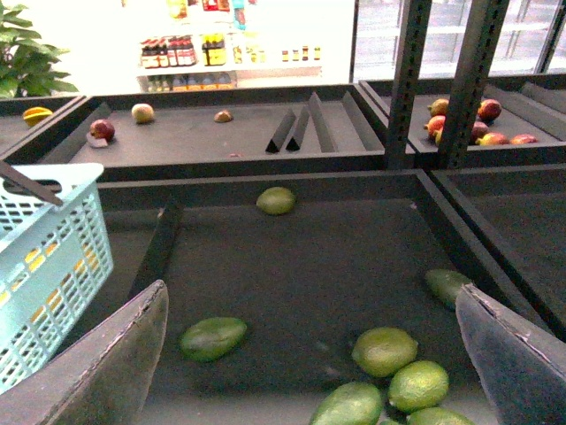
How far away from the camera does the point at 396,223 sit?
0.819 meters

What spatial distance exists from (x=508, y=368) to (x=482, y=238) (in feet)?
2.216

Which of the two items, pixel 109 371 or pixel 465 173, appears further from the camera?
pixel 465 173

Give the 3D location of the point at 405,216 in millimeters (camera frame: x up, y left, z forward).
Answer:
(0, -293, 843)

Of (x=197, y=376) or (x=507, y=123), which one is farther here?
(x=507, y=123)

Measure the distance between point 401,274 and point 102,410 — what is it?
66.2 cm

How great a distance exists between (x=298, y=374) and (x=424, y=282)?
30.3 centimetres

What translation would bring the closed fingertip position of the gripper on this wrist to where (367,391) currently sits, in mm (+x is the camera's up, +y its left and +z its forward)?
(-188, -93, 320)

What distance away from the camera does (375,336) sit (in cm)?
49.2

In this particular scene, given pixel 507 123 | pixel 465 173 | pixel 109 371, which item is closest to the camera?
pixel 109 371

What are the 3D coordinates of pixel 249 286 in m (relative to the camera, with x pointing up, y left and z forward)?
(-0.132, 0.063, 0.667)

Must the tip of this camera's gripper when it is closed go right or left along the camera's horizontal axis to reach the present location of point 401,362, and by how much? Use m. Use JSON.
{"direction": "right", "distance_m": 0.151}

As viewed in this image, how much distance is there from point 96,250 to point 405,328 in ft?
1.641

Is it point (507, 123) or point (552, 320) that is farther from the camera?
point (507, 123)

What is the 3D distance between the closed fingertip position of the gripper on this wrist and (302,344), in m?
0.479

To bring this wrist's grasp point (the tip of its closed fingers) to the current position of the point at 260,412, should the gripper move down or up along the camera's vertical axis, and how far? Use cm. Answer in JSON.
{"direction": "down", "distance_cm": 23.4}

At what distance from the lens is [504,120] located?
4.137ft

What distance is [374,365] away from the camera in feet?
1.543

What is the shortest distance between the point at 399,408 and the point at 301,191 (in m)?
0.546

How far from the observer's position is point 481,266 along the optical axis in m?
0.607

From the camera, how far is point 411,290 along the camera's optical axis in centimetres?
63.6

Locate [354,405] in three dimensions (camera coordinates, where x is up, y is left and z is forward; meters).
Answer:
(-0.218, -0.082, 0.404)

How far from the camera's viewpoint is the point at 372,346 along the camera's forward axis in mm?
482

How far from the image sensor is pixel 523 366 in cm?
7.5

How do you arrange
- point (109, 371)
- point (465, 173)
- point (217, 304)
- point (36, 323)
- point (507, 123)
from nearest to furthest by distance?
1. point (109, 371)
2. point (36, 323)
3. point (217, 304)
4. point (465, 173)
5. point (507, 123)

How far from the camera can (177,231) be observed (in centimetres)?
81.6

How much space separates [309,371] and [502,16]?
2.444 ft
